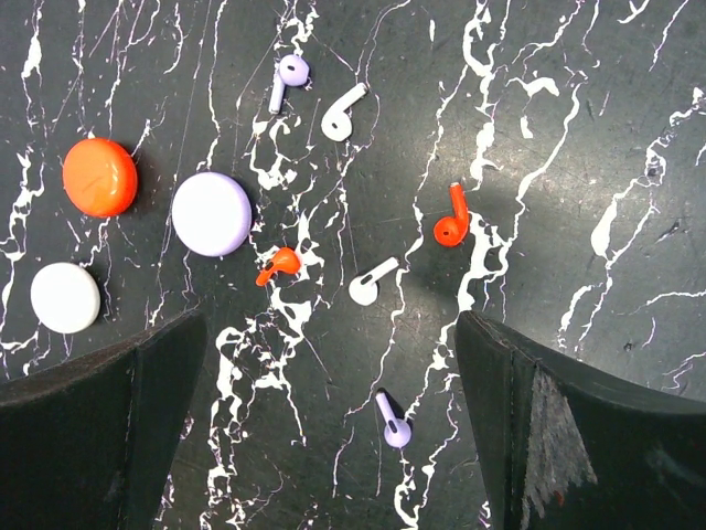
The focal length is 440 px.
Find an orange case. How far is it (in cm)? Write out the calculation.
Pixel: (99, 177)
Endpoints: (100, 137), (100, 218)
Size in pixels = 218 - 137 = 81 px
Actual size ≈ 5.0 cm
Distance = focal length * actual size / size in pixels = 440 * 5.0 / 81 = 27.2 cm
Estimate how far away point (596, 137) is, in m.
0.208
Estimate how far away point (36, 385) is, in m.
0.079
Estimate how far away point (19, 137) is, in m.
0.303
